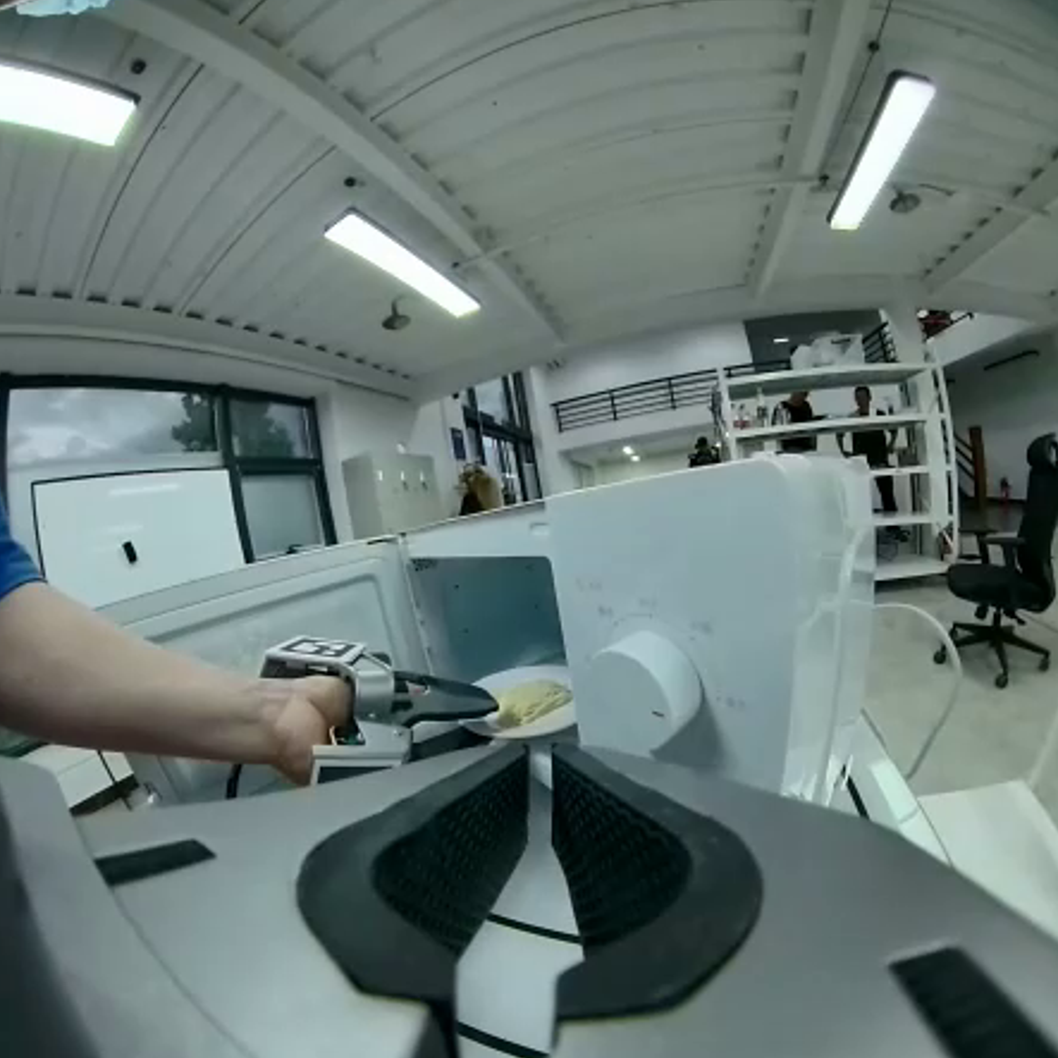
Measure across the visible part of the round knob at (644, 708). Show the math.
Actual size ≈ 3.7 cm
Edge pixels: (592, 656), (675, 739)
Size in pixels = √((675 - 592)² + (739 - 656)²) = 117 px
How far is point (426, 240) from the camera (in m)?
1.712
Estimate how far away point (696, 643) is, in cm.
10.1
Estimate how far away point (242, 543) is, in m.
2.061
